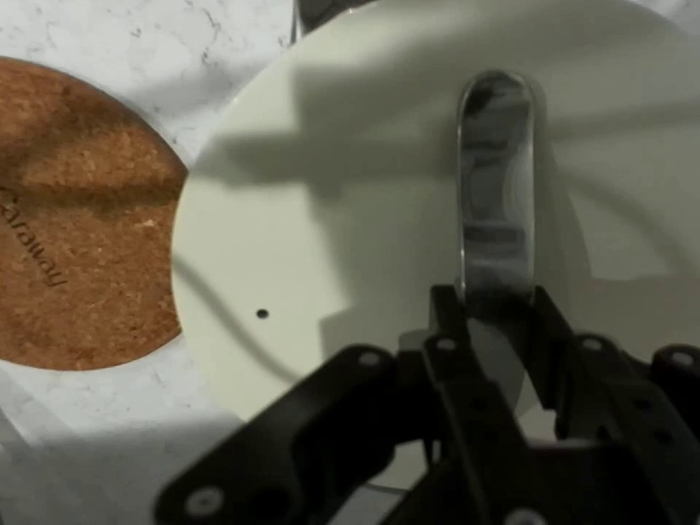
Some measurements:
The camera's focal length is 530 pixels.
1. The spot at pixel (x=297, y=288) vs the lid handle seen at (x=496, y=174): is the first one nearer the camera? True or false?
False.
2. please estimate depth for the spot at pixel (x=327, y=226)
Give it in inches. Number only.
6.5
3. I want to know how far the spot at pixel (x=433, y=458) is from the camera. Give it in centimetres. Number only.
11.1
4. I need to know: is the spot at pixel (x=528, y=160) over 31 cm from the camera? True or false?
False.
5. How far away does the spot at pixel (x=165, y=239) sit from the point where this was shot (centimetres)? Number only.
28.8
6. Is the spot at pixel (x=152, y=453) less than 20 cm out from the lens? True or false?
False.
